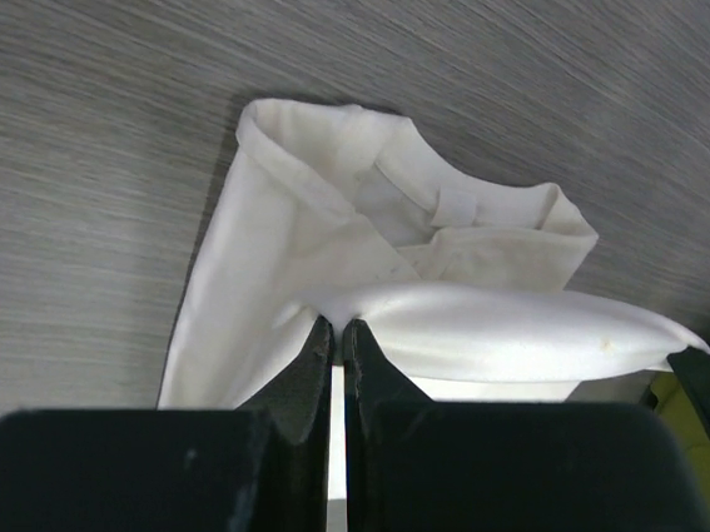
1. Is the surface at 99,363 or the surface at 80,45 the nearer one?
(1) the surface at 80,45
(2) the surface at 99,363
(1)
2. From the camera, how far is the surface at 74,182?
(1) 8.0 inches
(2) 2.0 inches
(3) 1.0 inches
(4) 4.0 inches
(1)
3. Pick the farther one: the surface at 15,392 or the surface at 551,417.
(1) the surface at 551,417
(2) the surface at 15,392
(2)
